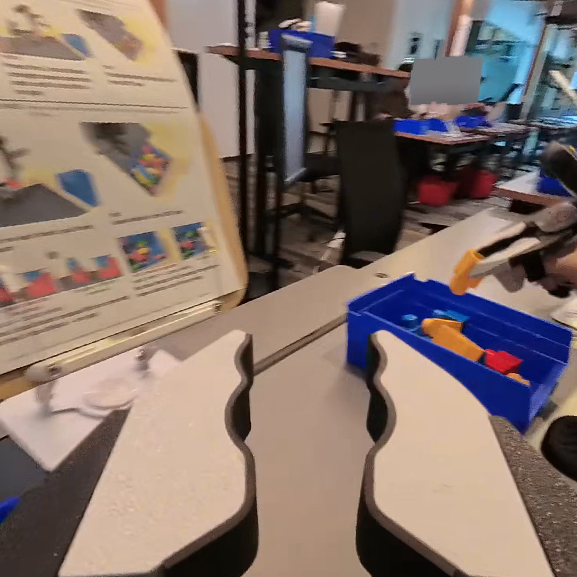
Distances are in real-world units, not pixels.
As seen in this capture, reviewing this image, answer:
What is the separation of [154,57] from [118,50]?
0.126ft

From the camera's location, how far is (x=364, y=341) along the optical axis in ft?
2.108

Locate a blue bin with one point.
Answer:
(539, 382)

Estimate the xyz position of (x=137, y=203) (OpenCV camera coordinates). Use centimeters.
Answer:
(-15.1, -7.9, 47.2)

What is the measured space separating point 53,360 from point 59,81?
0.812 ft

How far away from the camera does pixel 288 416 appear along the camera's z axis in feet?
1.810

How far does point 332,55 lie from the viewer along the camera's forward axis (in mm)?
2550

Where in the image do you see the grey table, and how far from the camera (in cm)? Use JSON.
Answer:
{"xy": [303, 476], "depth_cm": 45.8}

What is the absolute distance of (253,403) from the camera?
1.874 feet

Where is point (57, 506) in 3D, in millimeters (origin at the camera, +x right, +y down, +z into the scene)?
(-38, 37, 69)

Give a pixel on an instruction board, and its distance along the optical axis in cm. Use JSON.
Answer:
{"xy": [12, 116], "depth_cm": 40.0}

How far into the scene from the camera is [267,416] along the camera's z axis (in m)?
0.549

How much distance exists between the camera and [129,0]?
520 millimetres

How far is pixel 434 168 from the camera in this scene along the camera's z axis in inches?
202.30

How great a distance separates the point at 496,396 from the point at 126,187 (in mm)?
486

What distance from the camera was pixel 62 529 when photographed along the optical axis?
0.211 ft
